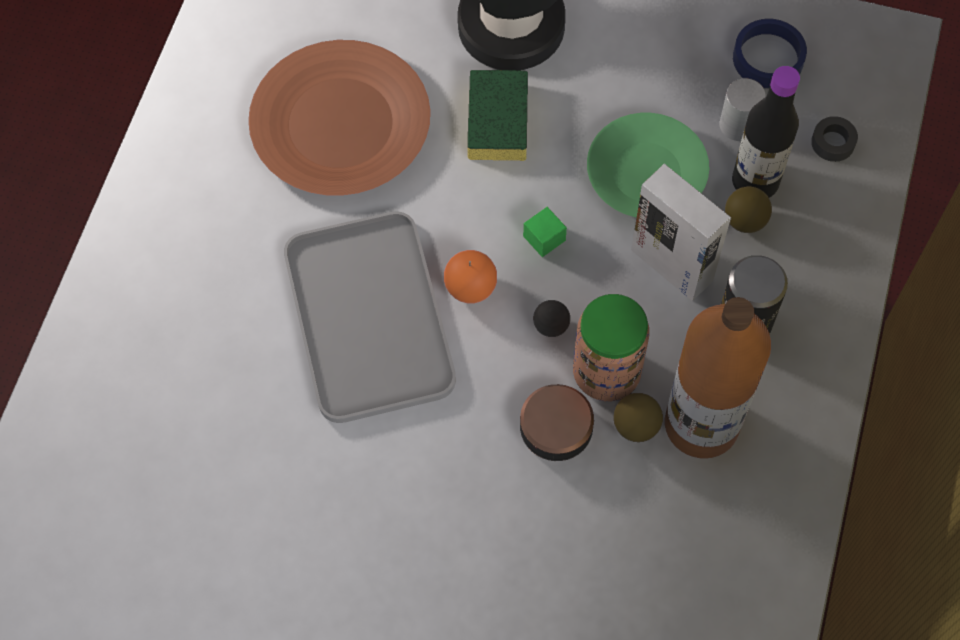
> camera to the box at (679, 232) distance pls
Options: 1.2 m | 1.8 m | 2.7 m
1.8 m
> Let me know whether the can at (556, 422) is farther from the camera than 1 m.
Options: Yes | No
Yes
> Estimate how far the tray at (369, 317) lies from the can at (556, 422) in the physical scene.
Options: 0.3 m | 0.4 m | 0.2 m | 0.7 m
0.3 m
